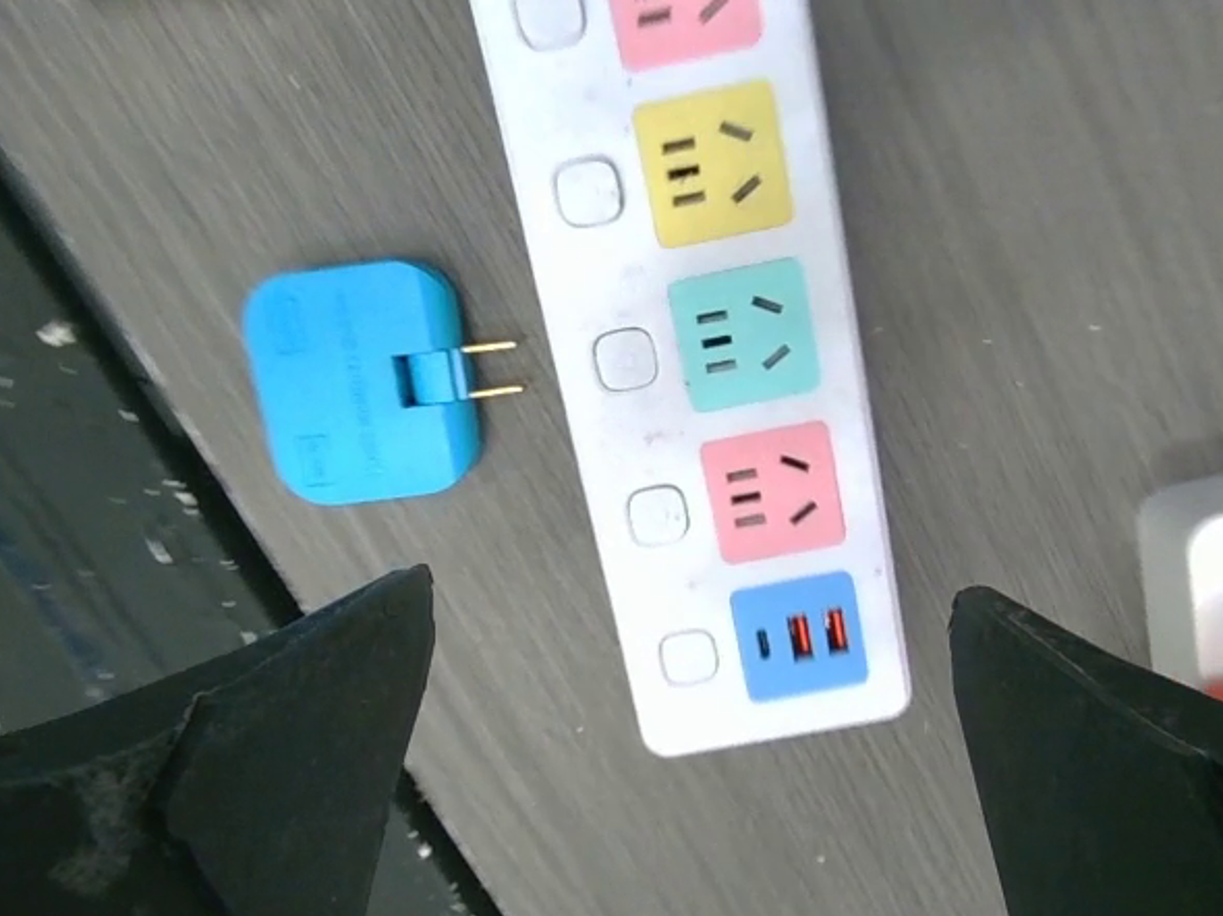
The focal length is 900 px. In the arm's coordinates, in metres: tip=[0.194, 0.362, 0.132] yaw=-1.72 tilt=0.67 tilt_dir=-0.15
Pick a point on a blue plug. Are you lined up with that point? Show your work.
Blue plug: at (367, 394)
Where the gripper would land if lowered vertically: (694, 490)
Error right in the image ≈ -0.090 m
Error up in the image ≈ 0.024 m
Image right, in the arm's axes = (cos(yaw), sin(yaw)) = (cos(-1.72), sin(-1.72)) = (-0.149, -0.989)
Image up, in the arm's axes = (-sin(yaw), cos(yaw)) = (0.989, -0.149)
Move = error right * image right + error up * image up = -0.090 * (-0.149, -0.989) + 0.024 * (0.989, -0.149) = (0.037, 0.085) m
Goal = tip + move = (0.194, 0.362) + (0.037, 0.085) = (0.231, 0.447) m
Length of the move = sqrt(0.037^2 + 0.085^2) = 0.093 m
Lined up (within 0.02 m)? 0.093 >= 0.02, so no
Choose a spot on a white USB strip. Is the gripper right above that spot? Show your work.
White USB strip: at (653, 92)
Where the gripper would land if lowered vertically: (694, 490)
Error right in the image ≈ -0.010 m
Error up in the image ≈ 0.099 m
Image right, in the arm's axes = (cos(yaw), sin(yaw)) = (cos(-1.72), sin(-1.72)) = (-0.149, -0.989)
Image up, in the arm's axes = (-sin(yaw), cos(yaw)) = (0.989, -0.149)
Move = error right * image right + error up * image up = -0.010 * (-0.149, -0.989) + 0.099 * (0.989, -0.149) = (0.099, -0.005) m
Goal = tip + move = (0.194, 0.362) + (0.099, -0.005) = (0.293, 0.357) m
Length of the move = sqrt(0.099^2 + (-0.005)^2) = 0.099 m
Lined up (within 0.02 m)? 0.099 >= 0.02, so no
